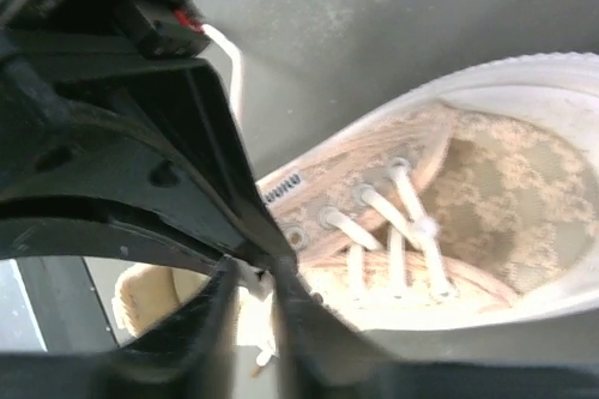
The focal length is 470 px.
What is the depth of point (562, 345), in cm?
19.2
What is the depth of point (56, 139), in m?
0.07
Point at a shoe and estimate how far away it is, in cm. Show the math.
Position in the image: (483, 201)
Opposite edges: (448, 76), (476, 325)
Size in the image = √((476 − 448)² + (325 − 76)²) = 251 px
Real size ≈ 9.1 cm
Distance = focal length × real size ÷ size in the image = 470 × 9.1 ÷ 251 = 17.0 cm
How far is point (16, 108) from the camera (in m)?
0.07
